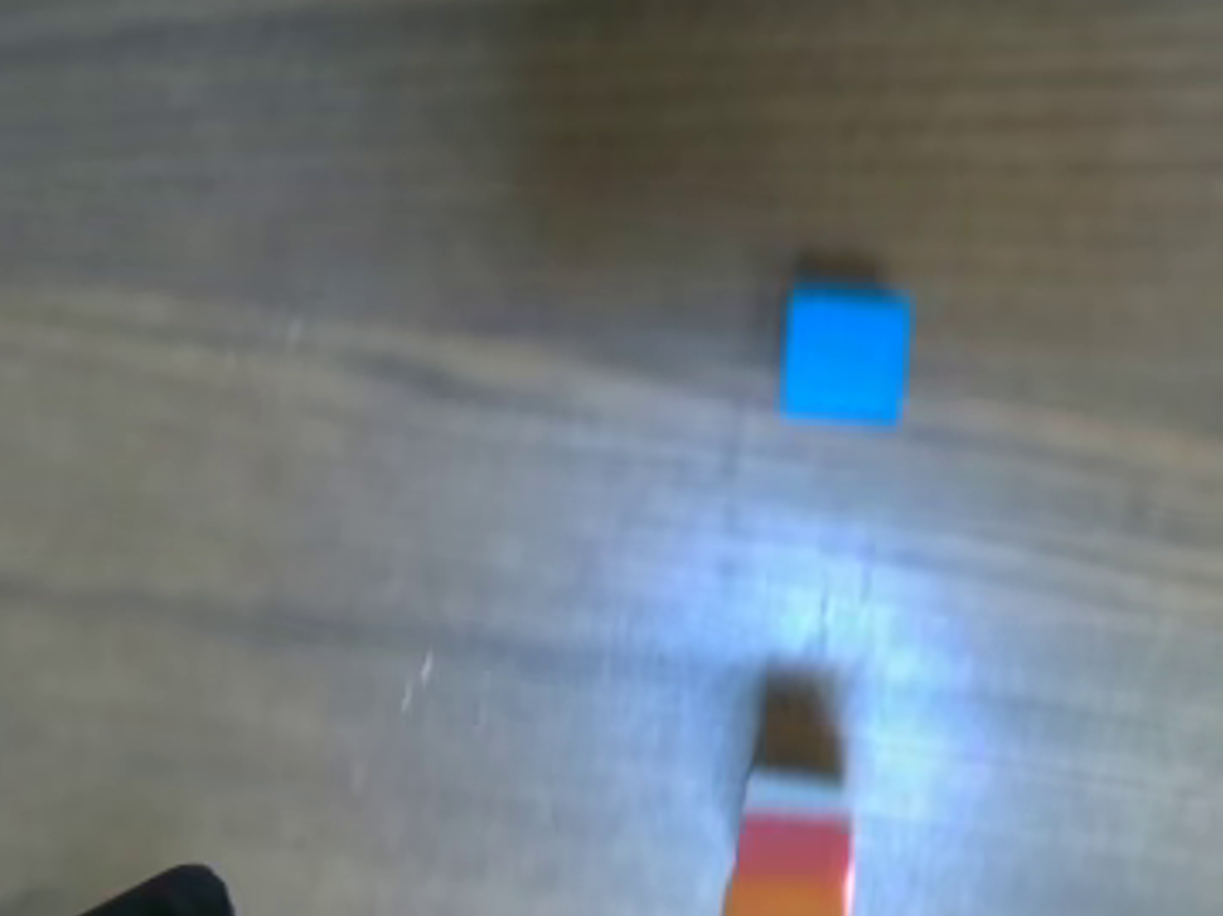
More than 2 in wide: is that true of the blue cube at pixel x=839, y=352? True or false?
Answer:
false
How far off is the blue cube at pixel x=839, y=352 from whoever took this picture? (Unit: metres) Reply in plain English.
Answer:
The range from the camera to the blue cube at pixel x=839, y=352 is 0.243 m.
